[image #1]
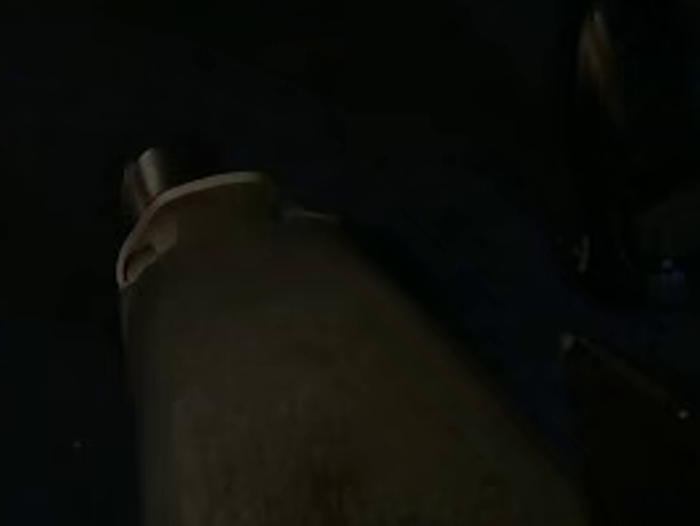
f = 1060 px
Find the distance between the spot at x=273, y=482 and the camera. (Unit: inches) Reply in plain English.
The spot at x=273, y=482 sits 4.8 inches from the camera.
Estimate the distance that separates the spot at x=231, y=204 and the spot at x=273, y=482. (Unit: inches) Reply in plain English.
The spot at x=231, y=204 and the spot at x=273, y=482 sit about 6.3 inches from each other.
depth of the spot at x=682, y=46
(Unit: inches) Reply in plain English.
Looking through the camera, the spot at x=682, y=46 is about 23.8 inches away.
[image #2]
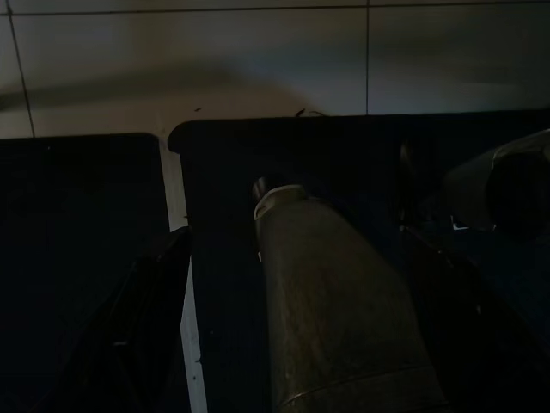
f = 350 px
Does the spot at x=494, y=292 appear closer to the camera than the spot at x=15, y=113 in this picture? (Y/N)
Y.
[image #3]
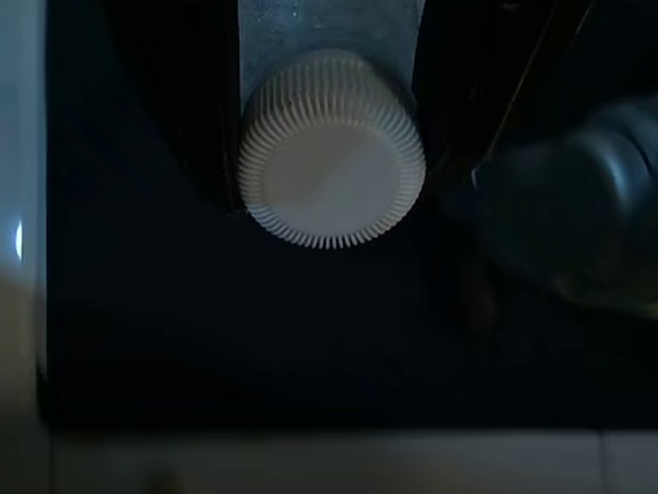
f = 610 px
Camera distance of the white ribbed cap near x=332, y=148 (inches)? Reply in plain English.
From the lens, the white ribbed cap near x=332, y=148 is about 3.3 inches away.
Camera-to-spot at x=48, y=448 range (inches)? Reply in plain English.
The distance from the camera to the spot at x=48, y=448 is 21.8 inches.
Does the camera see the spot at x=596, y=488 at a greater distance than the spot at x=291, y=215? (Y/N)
Y.
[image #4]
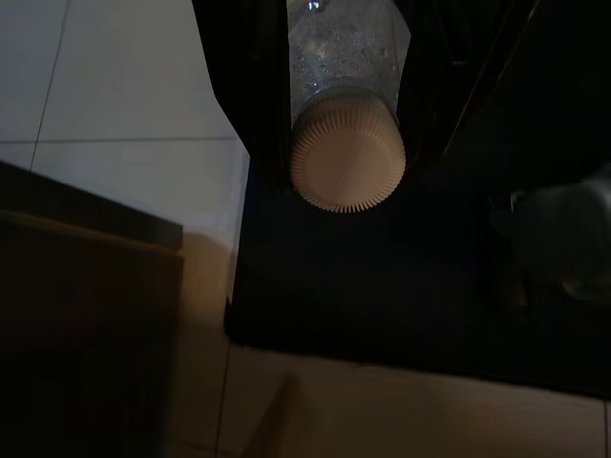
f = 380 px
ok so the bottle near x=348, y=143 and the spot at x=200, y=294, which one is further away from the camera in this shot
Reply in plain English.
In terms of distance to the camera, between the bottle near x=348, y=143 and the spot at x=200, y=294 the larger belongs to the spot at x=200, y=294.
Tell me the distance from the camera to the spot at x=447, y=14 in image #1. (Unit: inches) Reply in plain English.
The camera sees the spot at x=447, y=14 in image #1 at a depth of 22.9 inches.
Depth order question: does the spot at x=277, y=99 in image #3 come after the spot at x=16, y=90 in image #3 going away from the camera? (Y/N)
N.
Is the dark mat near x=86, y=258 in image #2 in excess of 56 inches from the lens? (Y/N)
N.
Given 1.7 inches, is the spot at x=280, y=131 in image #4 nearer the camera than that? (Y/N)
N.
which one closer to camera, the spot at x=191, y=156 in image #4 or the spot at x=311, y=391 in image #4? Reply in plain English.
Of the spot at x=191, y=156 in image #4 and the spot at x=311, y=391 in image #4, the camera is closer to the spot at x=311, y=391 in image #4.
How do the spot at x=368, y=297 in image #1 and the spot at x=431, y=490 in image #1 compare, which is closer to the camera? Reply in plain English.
Comparing how far the spot at x=368, y=297 in image #1 and the spot at x=431, y=490 in image #1 are from the camera, the nearer is the spot at x=431, y=490 in image #1.
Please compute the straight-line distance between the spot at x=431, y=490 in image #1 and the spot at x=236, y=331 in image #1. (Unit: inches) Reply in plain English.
The straight-line distance between the spot at x=431, y=490 in image #1 and the spot at x=236, y=331 in image #1 is 2.1 inches.
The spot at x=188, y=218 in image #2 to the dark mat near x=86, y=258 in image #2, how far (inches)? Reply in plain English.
The direct distance between the spot at x=188, y=218 in image #2 and the dark mat near x=86, y=258 in image #2 works out to 7.4 inches.
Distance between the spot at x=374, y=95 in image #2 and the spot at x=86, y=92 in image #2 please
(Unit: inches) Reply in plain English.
distance from the spot at x=374, y=95 in image #2 to the spot at x=86, y=92 in image #2 is roughly 19.4 inches
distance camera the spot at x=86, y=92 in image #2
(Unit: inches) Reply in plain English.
The spot at x=86, y=92 in image #2 is at a depth of 22.1 inches.
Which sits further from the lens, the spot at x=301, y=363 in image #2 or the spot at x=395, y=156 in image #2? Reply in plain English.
Of the spot at x=395, y=156 in image #2 and the spot at x=301, y=363 in image #2, the more remote from the camera is the spot at x=395, y=156 in image #2.
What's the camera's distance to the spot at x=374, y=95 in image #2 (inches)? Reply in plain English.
From where the picture was taken, the spot at x=374, y=95 in image #2 is about 24.3 inches away.
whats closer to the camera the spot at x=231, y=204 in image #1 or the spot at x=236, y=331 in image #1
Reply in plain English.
From the camera's viewpoint, the closer of the spot at x=231, y=204 in image #1 and the spot at x=236, y=331 in image #1 is the spot at x=236, y=331 in image #1.
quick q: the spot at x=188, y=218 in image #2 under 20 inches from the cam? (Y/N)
N.
